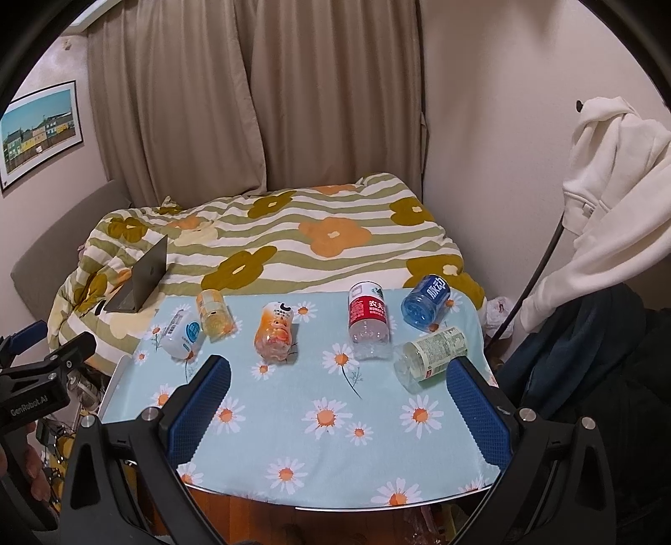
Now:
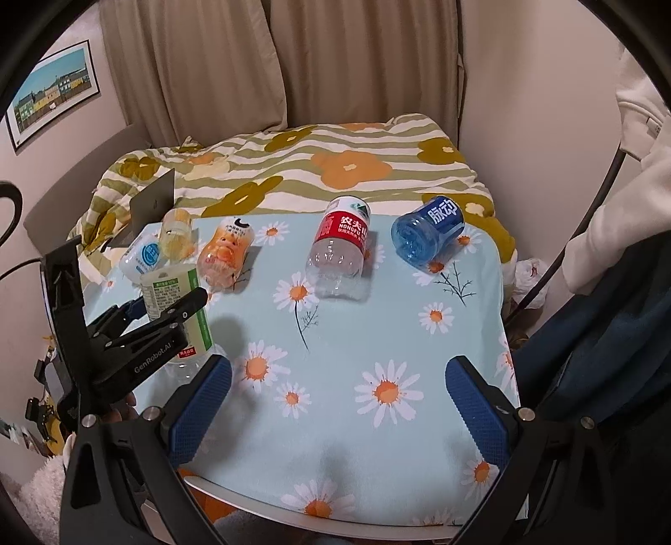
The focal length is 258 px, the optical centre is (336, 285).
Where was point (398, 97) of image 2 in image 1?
[366, 157]
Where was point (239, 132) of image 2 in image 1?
[219, 195]
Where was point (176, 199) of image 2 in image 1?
[169, 265]
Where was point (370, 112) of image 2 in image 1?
[340, 173]
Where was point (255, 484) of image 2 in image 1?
[347, 498]
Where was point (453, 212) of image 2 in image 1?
[443, 287]
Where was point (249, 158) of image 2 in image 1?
[235, 225]
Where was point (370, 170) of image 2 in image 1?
[352, 237]
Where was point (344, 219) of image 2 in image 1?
[371, 302]
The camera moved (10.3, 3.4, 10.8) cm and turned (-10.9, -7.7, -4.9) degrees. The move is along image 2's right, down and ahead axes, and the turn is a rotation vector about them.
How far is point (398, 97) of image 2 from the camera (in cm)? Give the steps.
Same point in image 1: (366, 157)
Lens distortion: too large to triangulate
Depth ≈ 119.2 cm
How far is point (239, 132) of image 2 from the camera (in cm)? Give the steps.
Same point in image 1: (219, 195)
Lens distortion: too large to triangulate
Depth ≈ 133.3 cm
